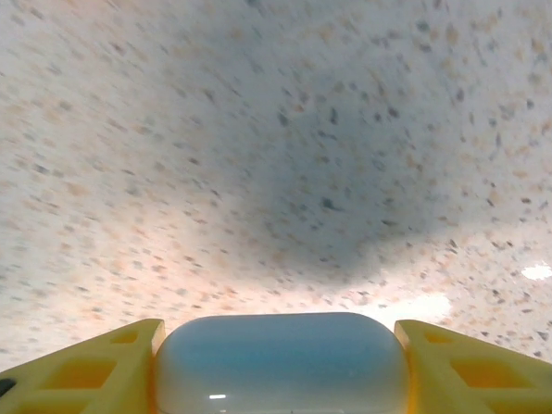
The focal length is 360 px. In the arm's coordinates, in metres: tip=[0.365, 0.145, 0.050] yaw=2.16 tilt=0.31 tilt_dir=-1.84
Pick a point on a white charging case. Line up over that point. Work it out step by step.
White charging case: at (280, 363)
Going straight down, the gripper lands at: (281, 340)
Offset right in the image ~ 0.004 m
Offset up in the image ~ 0.008 m, ignoring height (the point only appears below the landing spot because of the viewpoint)
Image right, in the arm's axes = (cos(yaw), sin(yaw)) = (cos(2.16), sin(2.16)) = (-0.556, 0.831)
Image up, in the arm's axes = (-sin(yaw), cos(yaw)) = (-0.831, -0.556)
Move = offset right * image right + offset up * image up = 0.004 * (-0.556, 0.831) + 0.008 * (-0.831, -0.556) = (-0.009, -0.001) m
Goal = tip + move = (0.365, 0.145) + (-0.009, -0.001) = (0.356, 0.144) m
Length of the move = sqrt((-0.009)**2 + (-0.001)**2) = 0.009 m
Lined up to begin with (within 0.02 m)? 0.009 < 0.02, so yes
